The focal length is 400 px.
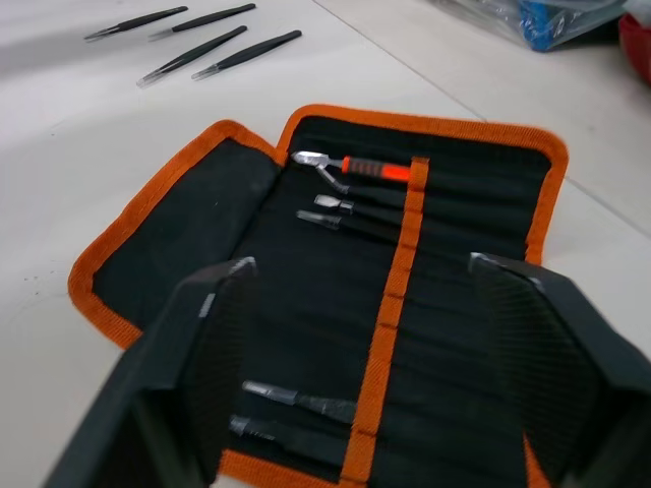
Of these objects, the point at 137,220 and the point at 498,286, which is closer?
the point at 498,286

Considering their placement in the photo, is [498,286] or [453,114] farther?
[453,114]

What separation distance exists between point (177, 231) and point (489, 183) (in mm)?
166

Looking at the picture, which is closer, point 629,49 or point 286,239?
point 286,239

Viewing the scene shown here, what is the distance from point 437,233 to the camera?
21.7 centimetres

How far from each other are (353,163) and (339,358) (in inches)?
4.53

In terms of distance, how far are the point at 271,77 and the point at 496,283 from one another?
11.82 inches

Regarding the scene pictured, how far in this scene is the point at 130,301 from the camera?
0.18 meters

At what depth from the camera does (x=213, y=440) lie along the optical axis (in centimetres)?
6.8

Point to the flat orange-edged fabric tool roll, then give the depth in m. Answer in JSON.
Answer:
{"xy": [336, 255], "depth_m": 0.213}

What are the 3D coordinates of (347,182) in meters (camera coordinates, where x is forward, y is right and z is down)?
(0.238, 0.013, -0.034)

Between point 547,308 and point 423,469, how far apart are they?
10.9 cm

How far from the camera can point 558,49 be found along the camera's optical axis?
380mm

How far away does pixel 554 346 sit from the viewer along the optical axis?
0.217 ft

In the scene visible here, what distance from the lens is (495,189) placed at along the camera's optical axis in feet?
0.71

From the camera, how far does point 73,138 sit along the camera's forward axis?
0.28m

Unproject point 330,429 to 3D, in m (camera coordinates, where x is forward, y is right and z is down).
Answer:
(0.158, 0.002, 0.075)

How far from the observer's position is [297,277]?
0.20m
